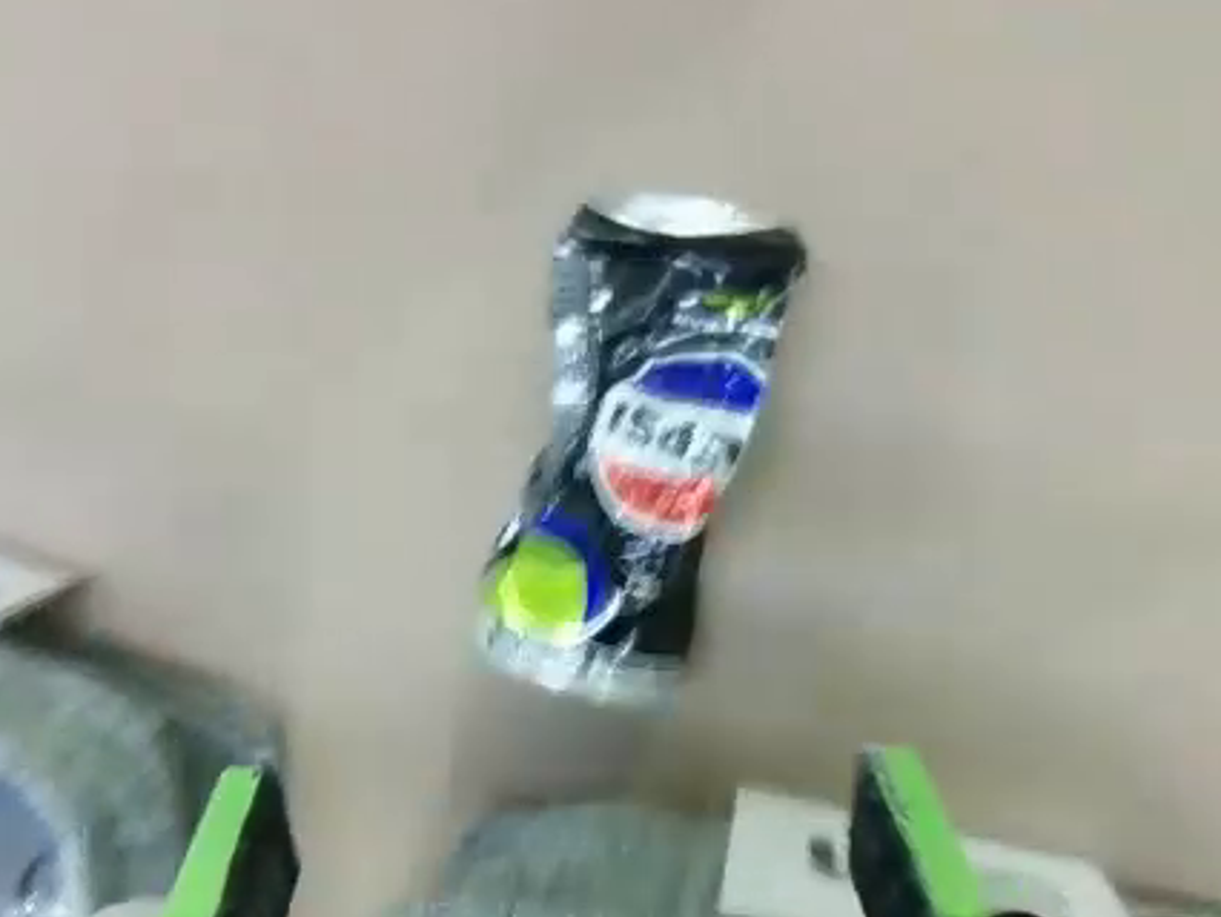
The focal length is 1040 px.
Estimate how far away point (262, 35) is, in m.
0.340
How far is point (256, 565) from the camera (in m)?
0.322
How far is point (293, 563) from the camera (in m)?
0.320
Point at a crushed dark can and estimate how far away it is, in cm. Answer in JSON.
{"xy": [672, 282], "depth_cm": 26.1}
